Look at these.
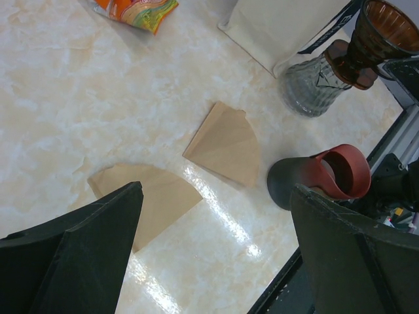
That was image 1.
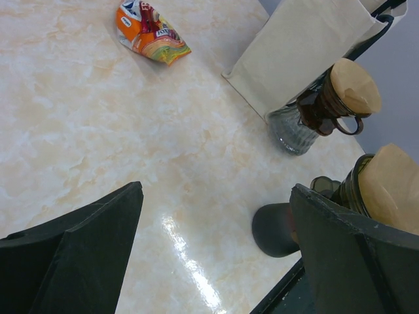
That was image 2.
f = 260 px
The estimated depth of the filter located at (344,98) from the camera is thirty-nine centimetres.
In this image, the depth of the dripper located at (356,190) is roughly twenty-six centimetres.
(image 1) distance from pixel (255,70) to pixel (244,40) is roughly six centimetres
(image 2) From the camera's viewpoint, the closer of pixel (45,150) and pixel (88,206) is pixel (88,206).
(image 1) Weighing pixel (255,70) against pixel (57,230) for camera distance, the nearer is pixel (57,230).
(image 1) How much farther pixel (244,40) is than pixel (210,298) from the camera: twelve centimetres.
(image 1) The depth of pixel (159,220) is thirty-four centimetres.
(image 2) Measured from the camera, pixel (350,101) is thirty-nine centimetres away.
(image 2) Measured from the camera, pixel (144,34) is forty-three centimetres away.
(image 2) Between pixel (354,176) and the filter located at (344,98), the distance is seventeen centimetres.
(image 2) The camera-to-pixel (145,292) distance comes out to thirty-two centimetres.
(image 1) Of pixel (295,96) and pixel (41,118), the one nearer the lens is pixel (41,118).
